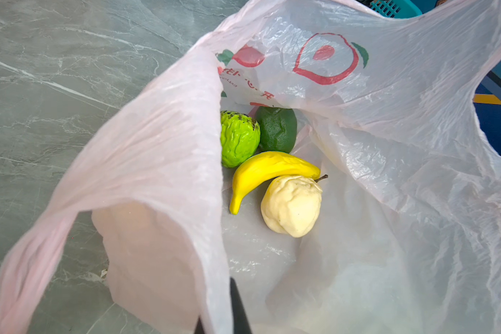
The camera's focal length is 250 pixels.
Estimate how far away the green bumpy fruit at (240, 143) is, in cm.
30.5
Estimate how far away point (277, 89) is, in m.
0.268
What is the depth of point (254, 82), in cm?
26.7
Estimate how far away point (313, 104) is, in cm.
27.0
